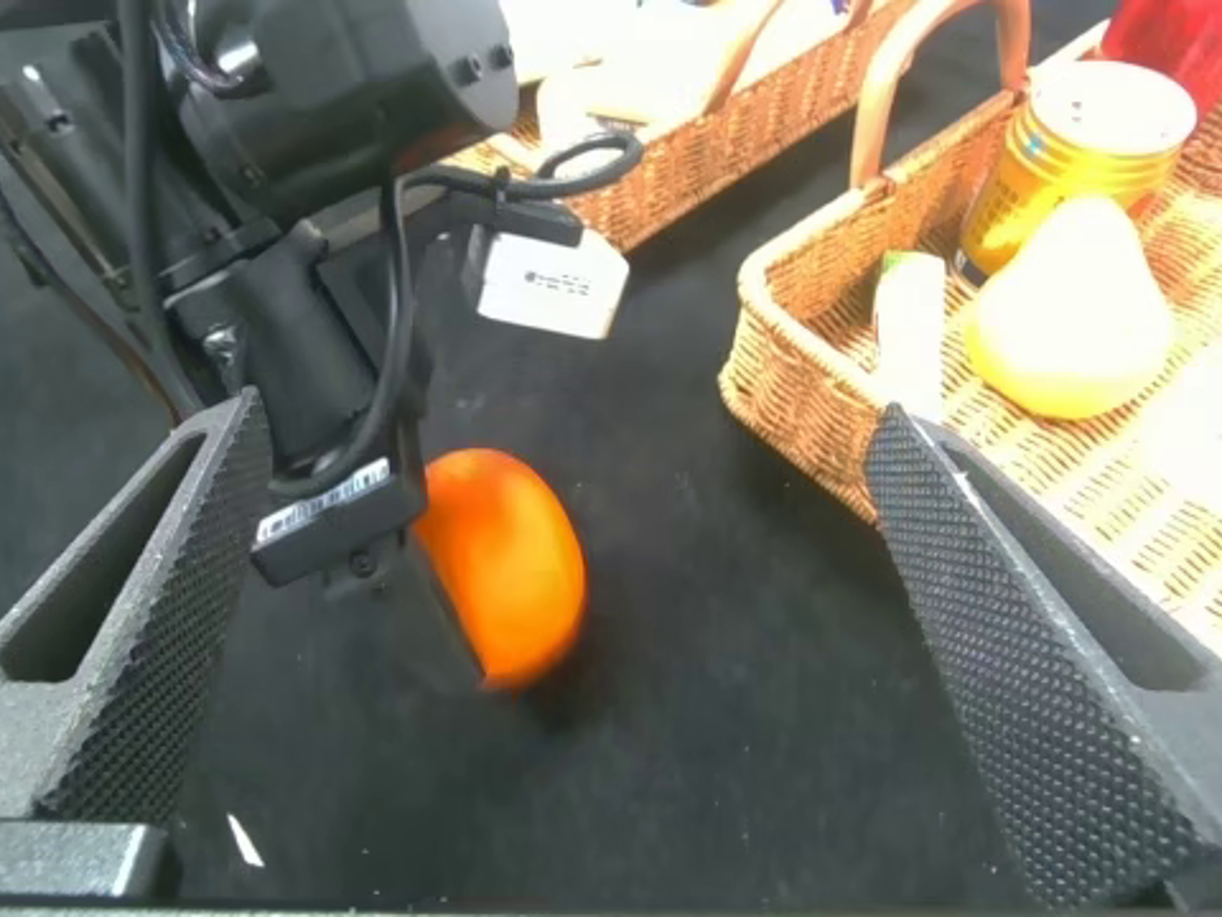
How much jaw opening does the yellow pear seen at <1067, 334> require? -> 7.2 centimetres.
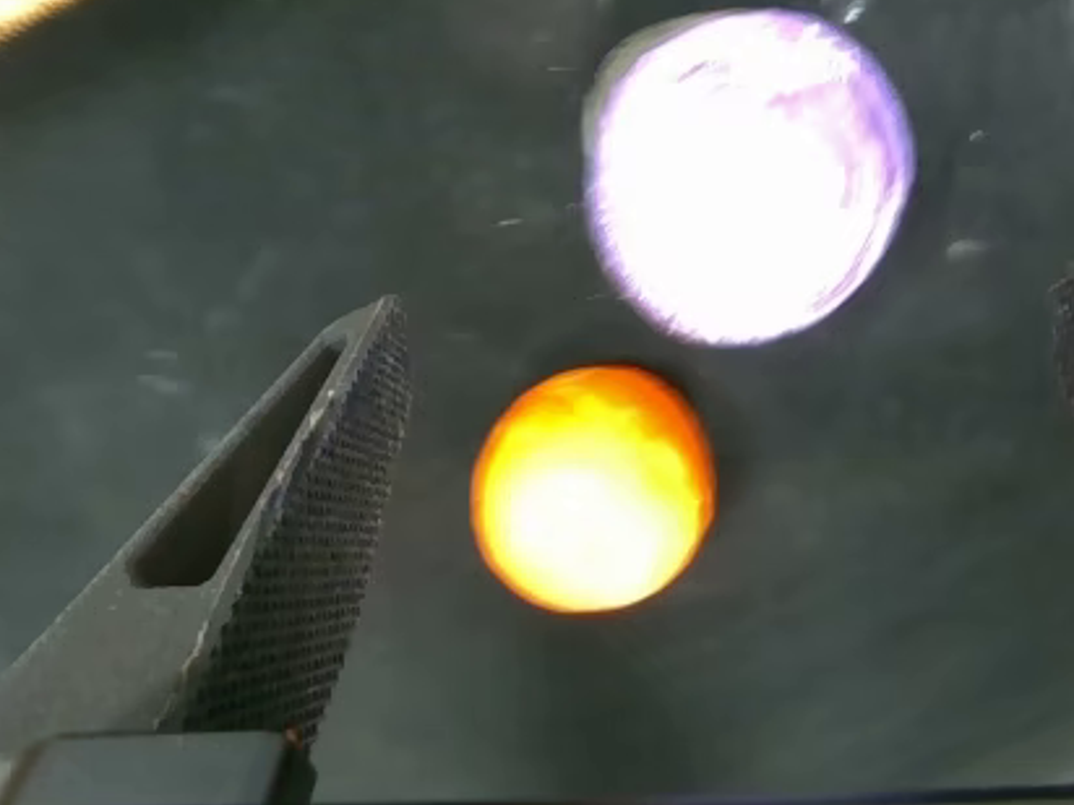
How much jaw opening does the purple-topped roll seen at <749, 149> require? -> 6.3 centimetres.
